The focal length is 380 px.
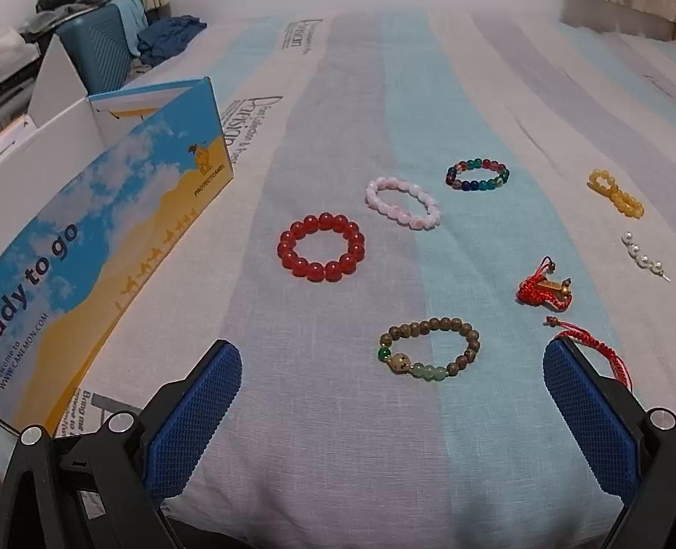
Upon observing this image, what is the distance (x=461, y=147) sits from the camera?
427 millimetres

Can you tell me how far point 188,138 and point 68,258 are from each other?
0.16 m

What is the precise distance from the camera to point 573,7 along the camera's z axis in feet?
2.98

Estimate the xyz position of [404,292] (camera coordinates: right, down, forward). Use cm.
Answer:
(5.0, 1.4, 28.1)

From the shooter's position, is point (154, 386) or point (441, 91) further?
point (441, 91)

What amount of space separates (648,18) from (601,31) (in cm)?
26.6

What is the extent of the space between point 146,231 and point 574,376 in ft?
1.04

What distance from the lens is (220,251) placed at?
12.76 inches

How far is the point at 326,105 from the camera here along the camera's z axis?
0.56 metres

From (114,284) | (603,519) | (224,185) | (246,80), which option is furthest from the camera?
(246,80)

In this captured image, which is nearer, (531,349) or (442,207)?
(531,349)

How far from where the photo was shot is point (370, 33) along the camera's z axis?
884 mm

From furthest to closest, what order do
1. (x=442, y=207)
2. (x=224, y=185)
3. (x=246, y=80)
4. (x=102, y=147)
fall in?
(x=246, y=80) > (x=102, y=147) > (x=224, y=185) > (x=442, y=207)

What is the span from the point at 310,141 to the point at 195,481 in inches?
15.99

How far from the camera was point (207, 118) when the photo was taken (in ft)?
1.10

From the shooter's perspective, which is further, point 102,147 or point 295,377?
point 102,147

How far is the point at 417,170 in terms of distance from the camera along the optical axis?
0.40 meters

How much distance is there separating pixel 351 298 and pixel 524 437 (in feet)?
0.51

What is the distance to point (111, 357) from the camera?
9.90 inches

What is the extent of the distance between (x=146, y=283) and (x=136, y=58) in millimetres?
1055

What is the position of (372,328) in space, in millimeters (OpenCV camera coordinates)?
(24, 38, 260)

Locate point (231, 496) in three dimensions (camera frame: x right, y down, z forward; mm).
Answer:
(-67, 131, 189)

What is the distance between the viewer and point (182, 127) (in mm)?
305
